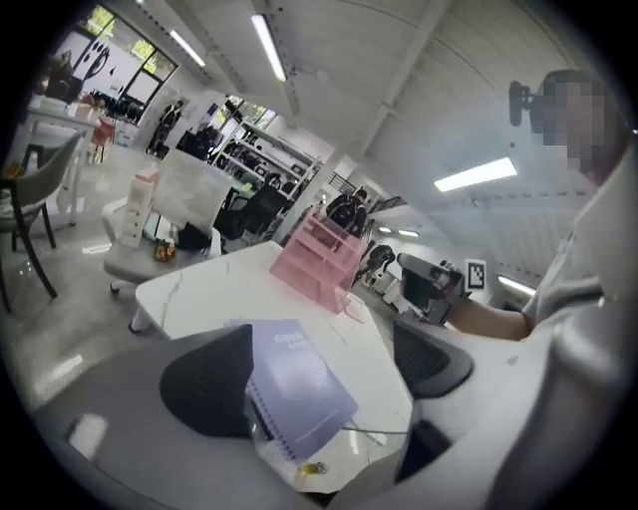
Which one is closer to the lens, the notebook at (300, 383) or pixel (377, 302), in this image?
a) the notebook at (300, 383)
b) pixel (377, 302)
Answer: a)
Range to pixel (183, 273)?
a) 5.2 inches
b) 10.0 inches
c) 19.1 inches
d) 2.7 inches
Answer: b)
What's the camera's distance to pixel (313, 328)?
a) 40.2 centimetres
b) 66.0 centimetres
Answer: a)
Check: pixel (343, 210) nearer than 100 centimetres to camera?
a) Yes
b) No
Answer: b)
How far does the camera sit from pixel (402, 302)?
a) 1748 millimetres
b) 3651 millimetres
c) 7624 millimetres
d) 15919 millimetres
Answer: b)
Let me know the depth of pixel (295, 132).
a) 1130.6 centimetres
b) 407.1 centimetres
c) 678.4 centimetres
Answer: c)
